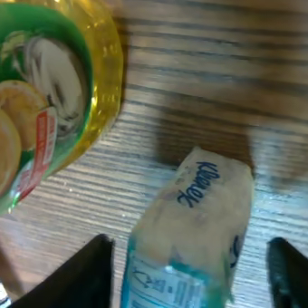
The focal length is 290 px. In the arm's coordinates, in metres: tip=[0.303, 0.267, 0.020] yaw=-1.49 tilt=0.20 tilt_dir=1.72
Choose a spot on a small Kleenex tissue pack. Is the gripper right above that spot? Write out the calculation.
Small Kleenex tissue pack: pixel (203, 199)
Going straight down, the gripper lands at: (211, 202)
Gap right in the picture ~ 0.002 m
Gap up in the picture ~ 0.021 m
Picture right, in the arm's axes = (cos(yaw), sin(yaw)) = (cos(-1.49), sin(-1.49)) = (0.081, -0.997)
Picture up, in the arm's axes = (-sin(yaw), cos(yaw)) = (0.997, 0.081)
Move = gap right * picture right + gap up * picture up = 0.002 * (0.081, -0.997) + 0.021 * (0.997, 0.081) = (0.021, 0.000) m
New position = tip + move = (0.303, 0.267) + (0.021, 0.000) = (0.324, 0.267) m
Length of the move = sqrt(0.021**2 + 0.000**2) = 0.021 m
Lined up (within 0.02 m)? 0.021 >= 0.02, so no
